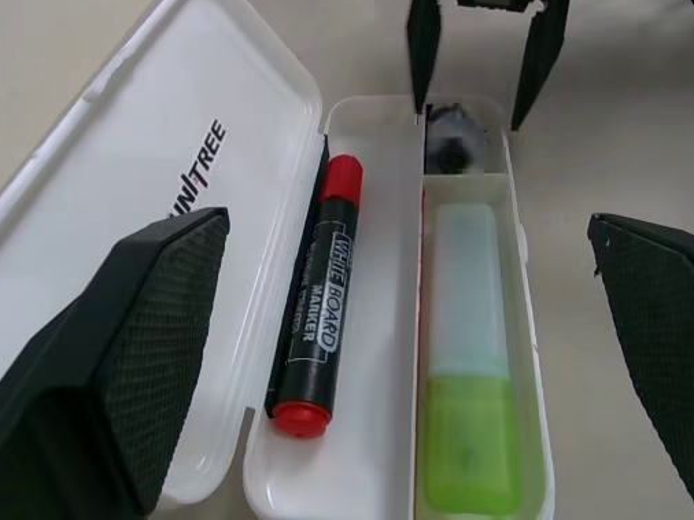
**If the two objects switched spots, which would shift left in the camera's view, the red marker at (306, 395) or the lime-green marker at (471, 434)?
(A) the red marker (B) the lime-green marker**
B

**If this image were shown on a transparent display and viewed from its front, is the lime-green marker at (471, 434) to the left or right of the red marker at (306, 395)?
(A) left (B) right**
B

